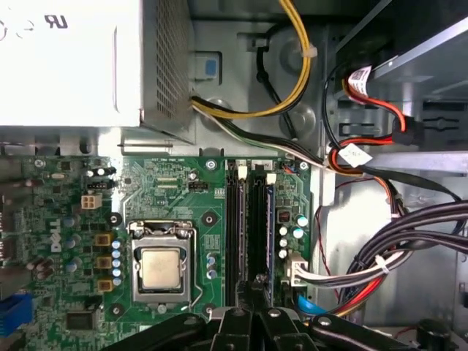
> Check the length of the CPU socket at 161,243. In mm, please.
65 mm.
> How broad is the CPU socket at 161,243 (mm)?
46 mm.
